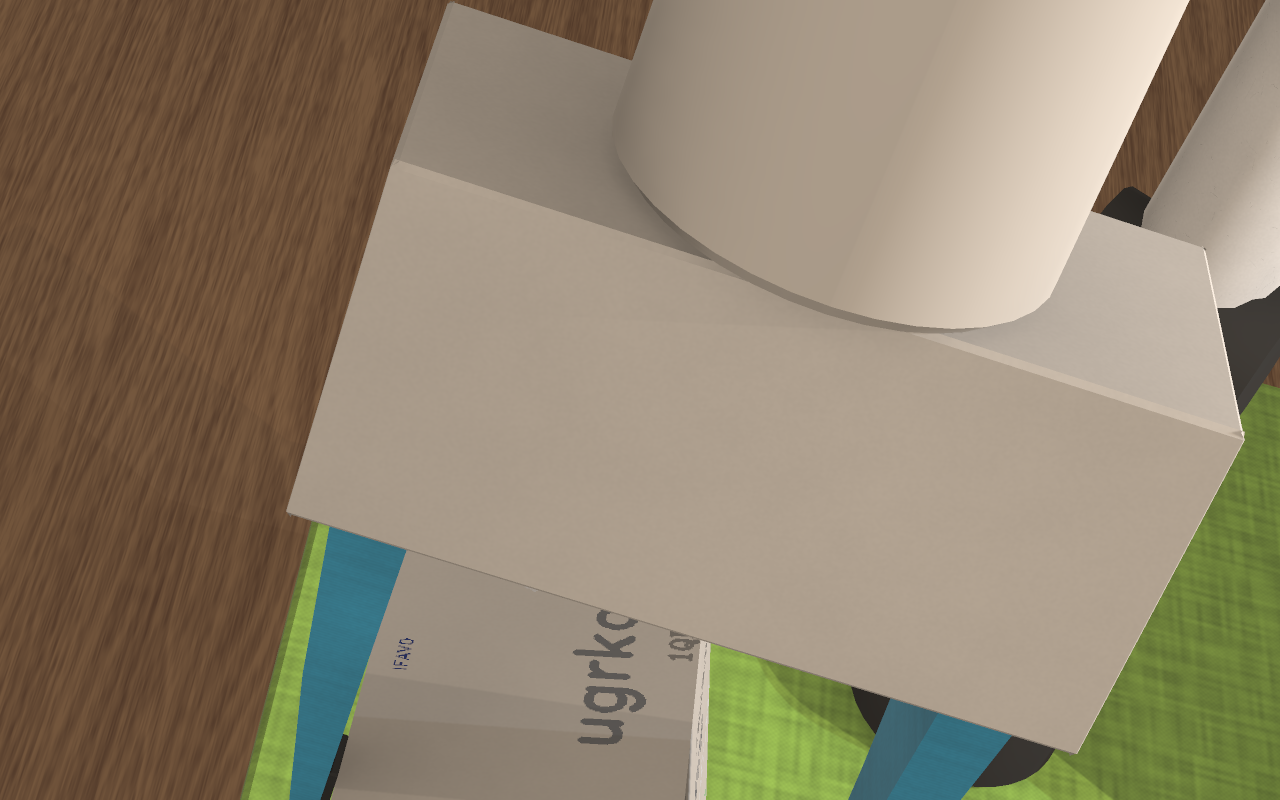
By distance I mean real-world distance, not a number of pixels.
1. How far apart, point to point, are the point at (x=639, y=17) and the point at (x=1017, y=743)?
about 193.1 centimetres
2. which one is more distant the point at (x=1017, y=743) or the point at (x=881, y=144)
the point at (x=1017, y=743)
3. Is the point at (x=0, y=55) or the point at (x=451, y=637) the nearer one?
the point at (x=451, y=637)
4. The point at (x=639, y=17) vs the point at (x=649, y=751), which is nearer the lens?
the point at (x=649, y=751)
5. Quick one: depth of the point at (x=868, y=705)?
about 87.8 centimetres
